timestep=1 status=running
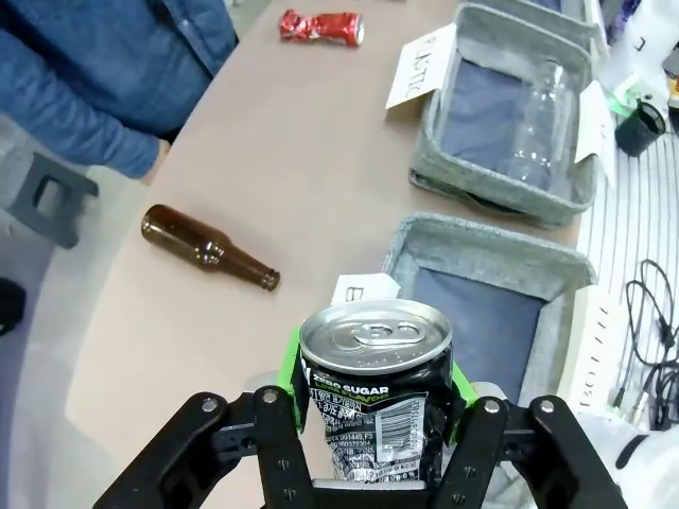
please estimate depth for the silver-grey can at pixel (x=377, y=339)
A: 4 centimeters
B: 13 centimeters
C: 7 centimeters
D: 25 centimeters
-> B
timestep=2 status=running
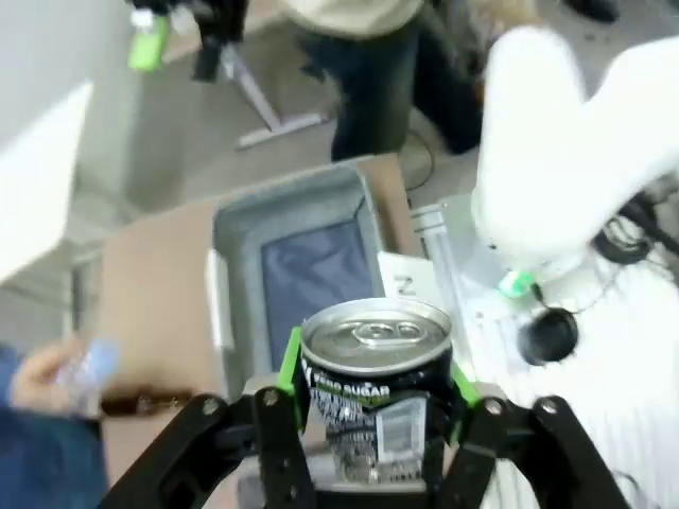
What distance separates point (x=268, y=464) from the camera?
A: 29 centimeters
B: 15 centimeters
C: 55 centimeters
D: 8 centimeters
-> D
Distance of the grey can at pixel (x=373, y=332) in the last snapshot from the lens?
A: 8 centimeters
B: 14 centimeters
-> B
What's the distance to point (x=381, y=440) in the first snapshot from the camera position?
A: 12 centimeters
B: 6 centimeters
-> A
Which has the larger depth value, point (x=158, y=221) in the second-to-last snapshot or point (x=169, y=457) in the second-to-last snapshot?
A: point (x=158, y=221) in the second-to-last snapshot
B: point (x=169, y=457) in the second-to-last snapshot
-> A
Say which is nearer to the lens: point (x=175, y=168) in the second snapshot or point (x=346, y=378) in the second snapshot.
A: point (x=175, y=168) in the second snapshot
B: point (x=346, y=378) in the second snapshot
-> B
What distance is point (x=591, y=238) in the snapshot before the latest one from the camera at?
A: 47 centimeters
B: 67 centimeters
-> A
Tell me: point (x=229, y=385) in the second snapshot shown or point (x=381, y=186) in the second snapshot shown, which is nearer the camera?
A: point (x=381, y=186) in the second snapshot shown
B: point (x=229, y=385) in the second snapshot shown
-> B
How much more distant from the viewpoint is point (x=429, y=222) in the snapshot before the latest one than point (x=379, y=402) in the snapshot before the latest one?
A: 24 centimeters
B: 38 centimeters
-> A
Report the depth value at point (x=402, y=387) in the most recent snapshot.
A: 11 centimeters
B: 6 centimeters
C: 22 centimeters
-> A
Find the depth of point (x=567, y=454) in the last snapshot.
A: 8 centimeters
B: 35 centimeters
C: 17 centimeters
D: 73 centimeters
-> A
